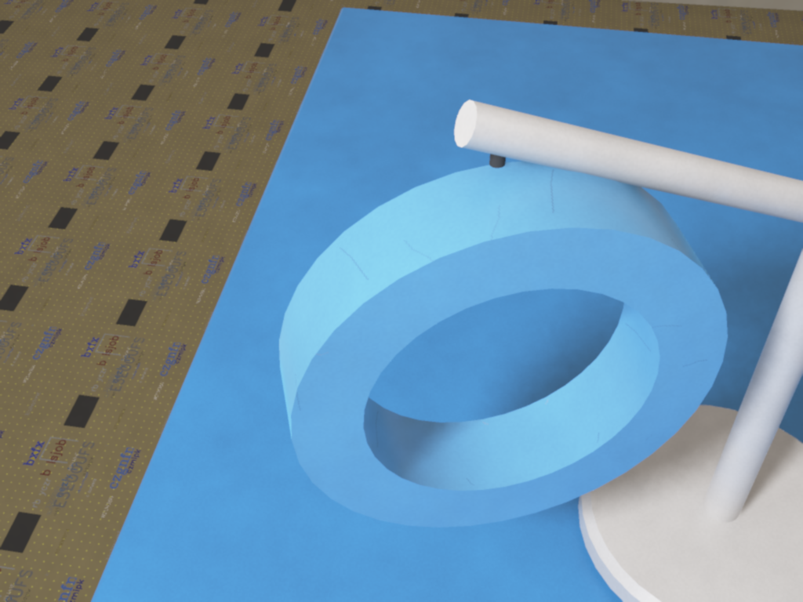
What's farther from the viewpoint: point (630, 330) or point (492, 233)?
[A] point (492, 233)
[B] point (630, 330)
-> [B]
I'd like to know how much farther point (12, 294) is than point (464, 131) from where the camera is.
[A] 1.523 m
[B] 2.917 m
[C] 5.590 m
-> [A]
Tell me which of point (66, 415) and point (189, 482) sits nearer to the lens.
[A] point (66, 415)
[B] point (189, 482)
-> [B]
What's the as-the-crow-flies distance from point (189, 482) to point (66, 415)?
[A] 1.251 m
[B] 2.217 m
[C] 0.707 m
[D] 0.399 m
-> [A]
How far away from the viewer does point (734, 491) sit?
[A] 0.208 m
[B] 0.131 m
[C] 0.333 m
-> [C]
